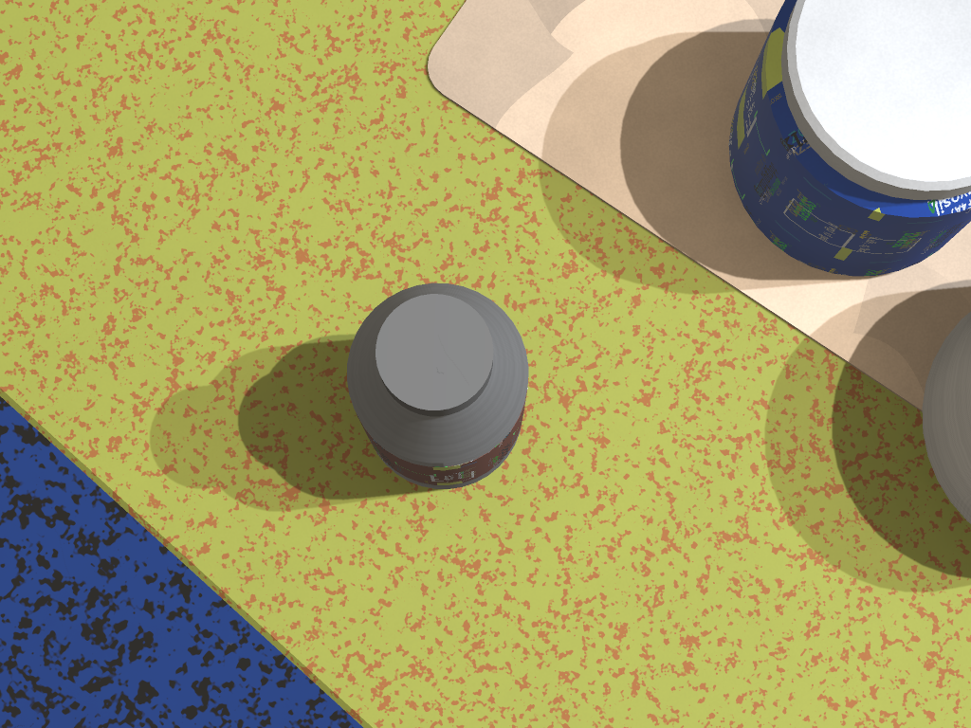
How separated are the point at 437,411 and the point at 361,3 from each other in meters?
0.191

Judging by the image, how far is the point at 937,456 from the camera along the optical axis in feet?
2.080

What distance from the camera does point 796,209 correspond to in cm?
60.0

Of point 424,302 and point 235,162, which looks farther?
point 235,162

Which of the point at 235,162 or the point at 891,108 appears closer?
the point at 891,108

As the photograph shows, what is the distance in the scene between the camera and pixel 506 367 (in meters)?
0.553

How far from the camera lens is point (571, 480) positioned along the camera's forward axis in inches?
25.44

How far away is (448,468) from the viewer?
57.9 cm

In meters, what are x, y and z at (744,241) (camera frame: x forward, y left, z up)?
(0.655, -0.082, 0.039)

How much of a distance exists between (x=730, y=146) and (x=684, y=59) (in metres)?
0.035

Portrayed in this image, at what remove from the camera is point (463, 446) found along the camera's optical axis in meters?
0.557

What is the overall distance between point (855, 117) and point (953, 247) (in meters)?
0.124

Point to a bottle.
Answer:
(439, 384)

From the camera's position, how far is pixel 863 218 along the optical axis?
0.574 meters

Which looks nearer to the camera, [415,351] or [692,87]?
[415,351]

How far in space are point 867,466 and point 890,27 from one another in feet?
0.512

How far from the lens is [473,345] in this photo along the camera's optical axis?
528 mm

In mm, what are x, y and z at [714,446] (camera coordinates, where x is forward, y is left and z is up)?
(648, -71, -26)
